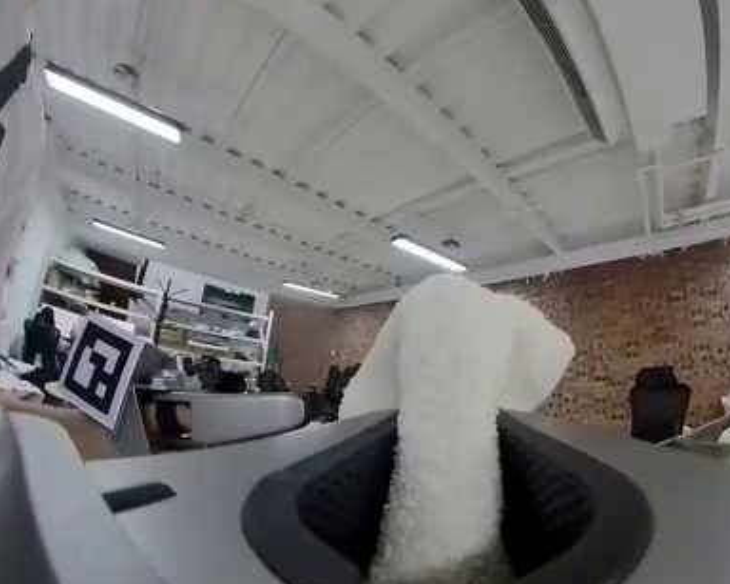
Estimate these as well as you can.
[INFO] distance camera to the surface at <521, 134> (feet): 5.6
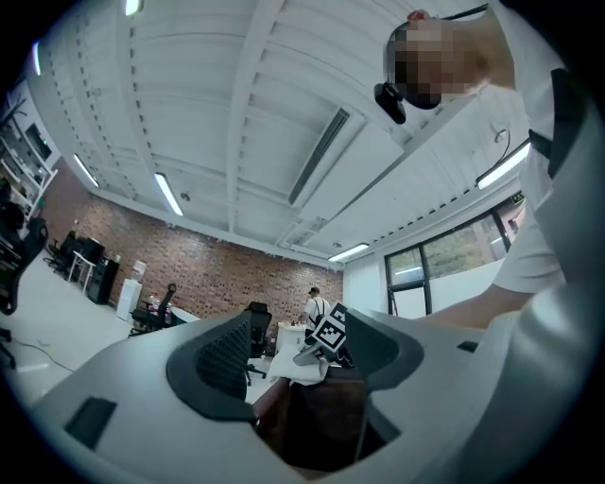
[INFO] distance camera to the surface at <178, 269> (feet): 8.7
